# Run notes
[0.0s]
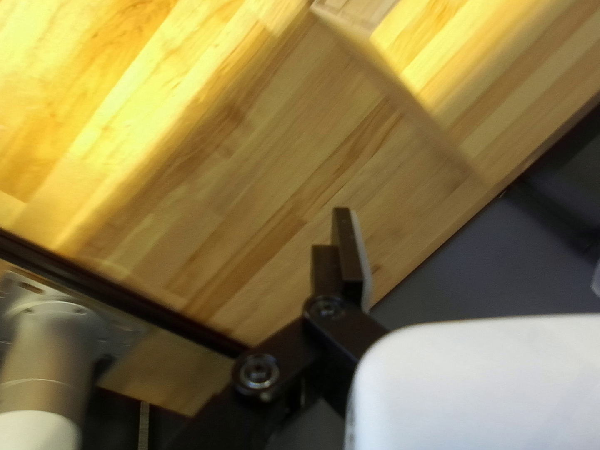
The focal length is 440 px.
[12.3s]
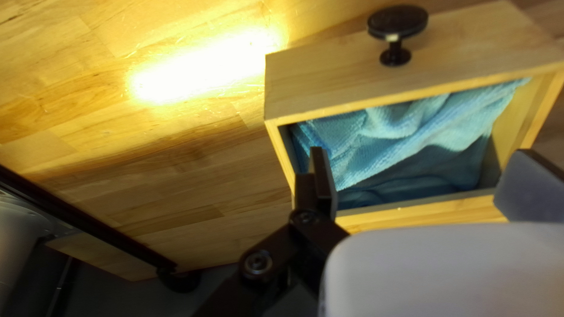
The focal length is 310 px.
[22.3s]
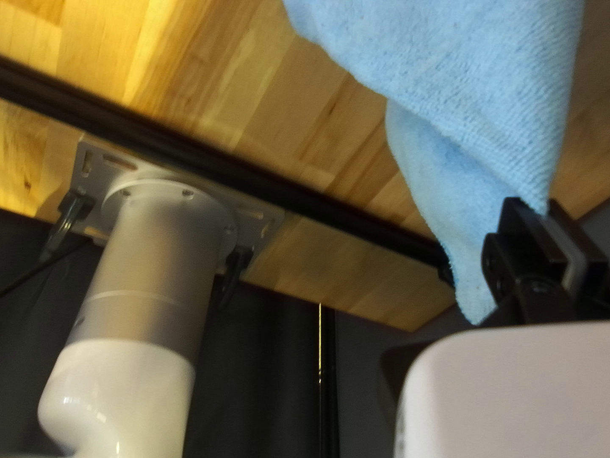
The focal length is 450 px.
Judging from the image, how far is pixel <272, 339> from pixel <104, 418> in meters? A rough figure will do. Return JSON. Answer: {"answer_m": 0.39}
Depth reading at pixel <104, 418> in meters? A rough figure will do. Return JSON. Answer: {"answer_m": 0.29}
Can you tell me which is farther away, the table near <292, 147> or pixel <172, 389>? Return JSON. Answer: {"answer": "table near <292, 147>"}
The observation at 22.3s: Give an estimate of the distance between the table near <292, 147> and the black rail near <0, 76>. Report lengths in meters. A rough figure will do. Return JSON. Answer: {"answer_m": 0.22}
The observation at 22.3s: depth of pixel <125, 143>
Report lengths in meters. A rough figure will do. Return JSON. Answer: {"answer_m": 0.38}
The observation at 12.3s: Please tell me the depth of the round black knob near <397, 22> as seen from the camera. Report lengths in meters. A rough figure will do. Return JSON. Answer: {"answer_m": 0.19}
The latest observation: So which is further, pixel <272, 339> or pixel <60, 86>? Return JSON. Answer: {"answer": "pixel <272, 339>"}
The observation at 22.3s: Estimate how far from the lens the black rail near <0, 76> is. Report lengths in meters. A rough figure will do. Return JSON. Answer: {"answer_m": 0.34}
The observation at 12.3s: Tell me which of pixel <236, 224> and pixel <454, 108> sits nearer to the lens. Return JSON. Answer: {"answer": "pixel <454, 108>"}
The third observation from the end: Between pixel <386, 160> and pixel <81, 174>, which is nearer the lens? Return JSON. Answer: {"answer": "pixel <81, 174>"}
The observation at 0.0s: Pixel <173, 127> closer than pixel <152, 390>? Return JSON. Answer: {"answer": true}
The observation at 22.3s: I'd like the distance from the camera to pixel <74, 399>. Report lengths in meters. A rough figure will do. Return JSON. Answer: {"answer_m": 0.31}
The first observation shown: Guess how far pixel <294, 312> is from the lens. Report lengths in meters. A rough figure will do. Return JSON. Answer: {"answer_m": 0.66}
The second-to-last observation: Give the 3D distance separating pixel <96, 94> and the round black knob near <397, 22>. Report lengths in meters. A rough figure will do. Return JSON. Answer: {"answer_m": 0.32}
